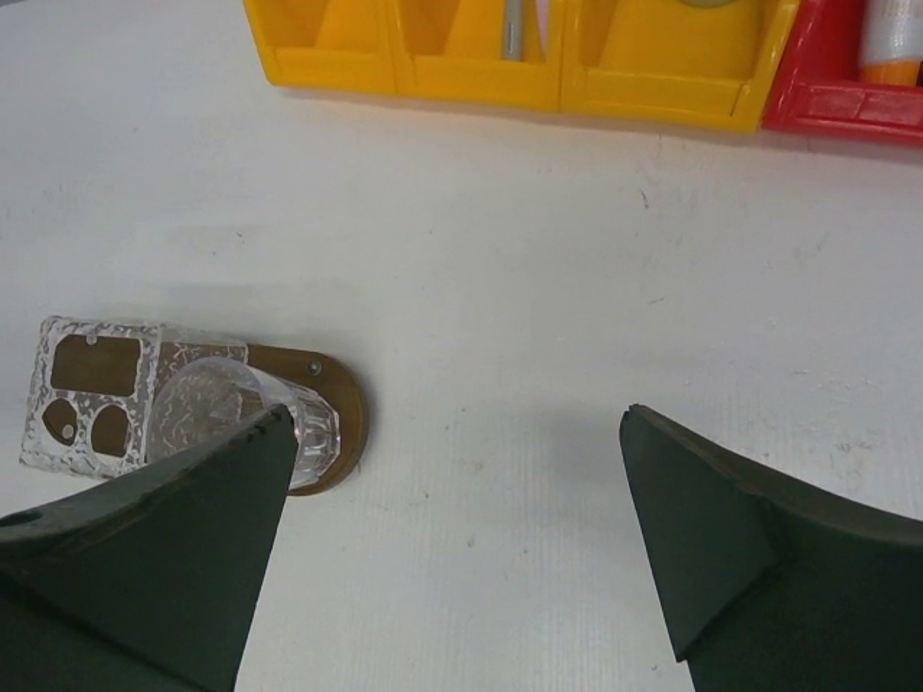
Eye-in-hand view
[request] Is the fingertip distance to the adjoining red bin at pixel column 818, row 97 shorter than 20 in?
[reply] Yes.
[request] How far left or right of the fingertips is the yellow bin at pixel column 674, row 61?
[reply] Right: 5.6 in.
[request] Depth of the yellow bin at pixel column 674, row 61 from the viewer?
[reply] 14.7 in.
